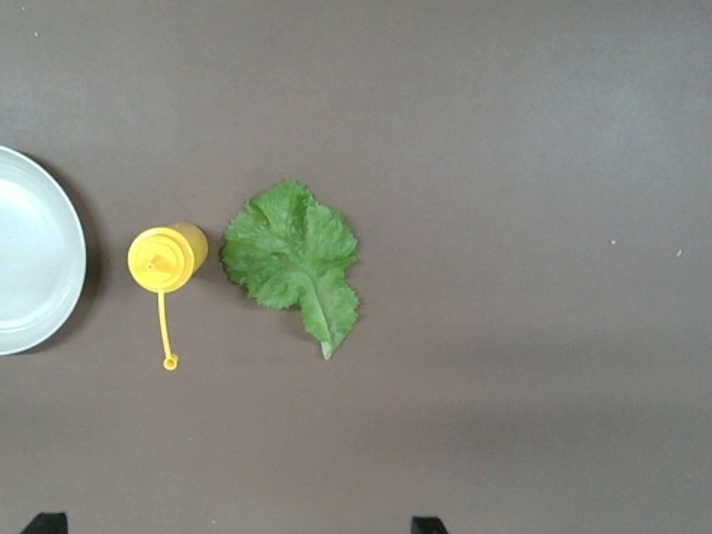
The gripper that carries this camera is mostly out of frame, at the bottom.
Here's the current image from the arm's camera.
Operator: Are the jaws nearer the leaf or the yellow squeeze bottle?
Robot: The yellow squeeze bottle
